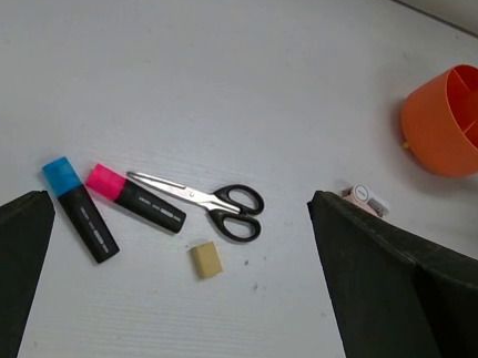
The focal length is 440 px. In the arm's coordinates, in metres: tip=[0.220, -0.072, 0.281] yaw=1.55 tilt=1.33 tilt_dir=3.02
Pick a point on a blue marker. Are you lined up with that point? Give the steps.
Blue marker: pixel (79, 207)
Where the gripper would land if lowered vertically: (70, 289)
Gap right in the picture: about -0.002 m
Gap up in the picture: about 0.070 m
Picture right, in the arm's axes = (cos(yaw), sin(yaw)) = (cos(1.55), sin(1.55)) = (0.021, 1.000)
Picture up, in the arm's axes = (-sin(yaw), cos(yaw)) = (-1.000, 0.021)
Move = gap right * picture right + gap up * picture up = -0.002 * (0.021, 1.000) + 0.070 * (-1.000, 0.021) = (-0.070, -0.001) m
Target = tip + move = (0.220, -0.072) + (-0.070, -0.001) = (0.150, -0.073) m
Length of the move = sqrt((-0.070)^2 + (-0.001)^2) = 0.070 m
Lined up (within 0.02 m)? 0.070 >= 0.02, so no
